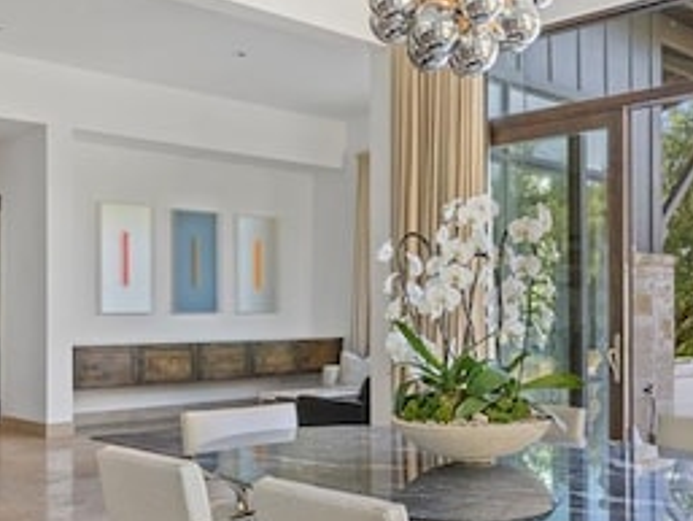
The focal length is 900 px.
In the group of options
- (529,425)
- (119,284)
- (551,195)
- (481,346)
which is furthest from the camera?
(119,284)

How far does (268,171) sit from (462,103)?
5750 mm

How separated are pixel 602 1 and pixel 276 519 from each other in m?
3.83

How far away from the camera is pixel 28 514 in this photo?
18.3 ft

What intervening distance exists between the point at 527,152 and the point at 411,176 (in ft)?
2.50

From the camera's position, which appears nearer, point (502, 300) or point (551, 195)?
point (502, 300)

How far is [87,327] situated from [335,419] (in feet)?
13.1

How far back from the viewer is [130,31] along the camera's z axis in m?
7.40

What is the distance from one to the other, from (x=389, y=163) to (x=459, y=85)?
746 millimetres

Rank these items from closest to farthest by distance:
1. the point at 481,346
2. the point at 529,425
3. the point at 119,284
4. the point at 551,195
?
the point at 529,425
the point at 481,346
the point at 551,195
the point at 119,284

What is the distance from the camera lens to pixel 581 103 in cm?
504

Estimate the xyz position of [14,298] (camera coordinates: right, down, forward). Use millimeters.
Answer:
(-3021, 382, 9343)

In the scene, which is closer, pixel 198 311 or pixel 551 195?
pixel 551 195

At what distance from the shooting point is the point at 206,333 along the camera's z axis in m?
10.5

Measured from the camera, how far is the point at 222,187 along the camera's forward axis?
10745 mm

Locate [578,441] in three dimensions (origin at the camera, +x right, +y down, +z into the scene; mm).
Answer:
(880, 687, 3299)

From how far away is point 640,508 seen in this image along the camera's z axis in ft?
6.73

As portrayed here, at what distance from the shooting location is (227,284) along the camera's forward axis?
10.7m

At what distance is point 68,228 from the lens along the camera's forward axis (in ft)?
29.1

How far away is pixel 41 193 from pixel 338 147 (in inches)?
128

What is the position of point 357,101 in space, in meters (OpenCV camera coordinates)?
(0.16, -1.61, 9.46)

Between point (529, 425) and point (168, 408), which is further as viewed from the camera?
point (168, 408)

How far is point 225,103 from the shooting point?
9745mm
